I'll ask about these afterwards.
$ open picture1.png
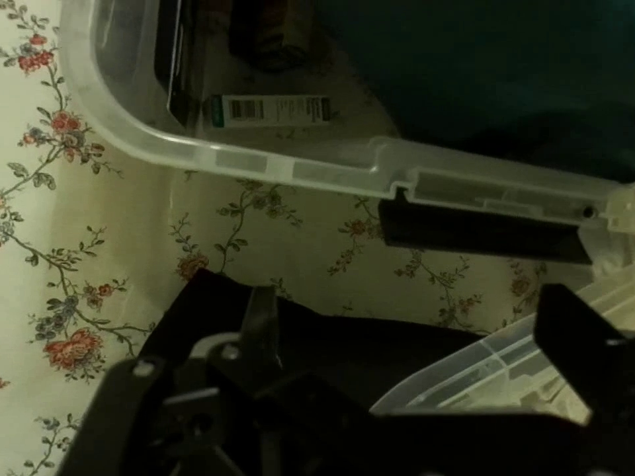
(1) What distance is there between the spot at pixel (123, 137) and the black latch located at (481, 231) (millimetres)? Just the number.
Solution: 161
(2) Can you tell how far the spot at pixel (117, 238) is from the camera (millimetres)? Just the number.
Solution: 389
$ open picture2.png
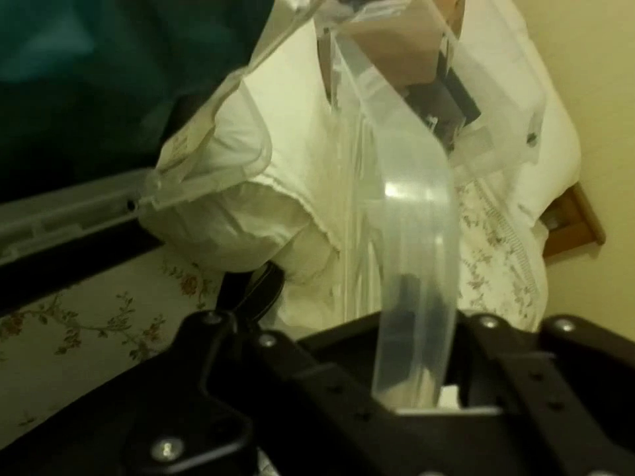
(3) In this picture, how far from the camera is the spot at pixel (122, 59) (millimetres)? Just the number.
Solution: 184
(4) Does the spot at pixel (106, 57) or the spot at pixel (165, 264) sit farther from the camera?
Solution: spot at pixel (165, 264)
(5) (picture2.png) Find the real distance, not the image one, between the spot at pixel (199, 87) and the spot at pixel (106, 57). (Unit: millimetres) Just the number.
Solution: 51
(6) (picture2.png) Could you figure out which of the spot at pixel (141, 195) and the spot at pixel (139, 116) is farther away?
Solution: spot at pixel (141, 195)
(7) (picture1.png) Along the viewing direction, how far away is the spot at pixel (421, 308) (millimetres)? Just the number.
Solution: 480
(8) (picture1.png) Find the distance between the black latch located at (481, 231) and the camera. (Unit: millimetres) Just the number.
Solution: 231
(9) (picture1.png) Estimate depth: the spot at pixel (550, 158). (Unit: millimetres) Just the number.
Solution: 258
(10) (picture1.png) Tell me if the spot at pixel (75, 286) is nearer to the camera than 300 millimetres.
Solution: Nope
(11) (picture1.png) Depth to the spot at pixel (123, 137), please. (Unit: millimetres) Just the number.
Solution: 167
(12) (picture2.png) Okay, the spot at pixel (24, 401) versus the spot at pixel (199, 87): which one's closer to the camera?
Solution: spot at pixel (199, 87)
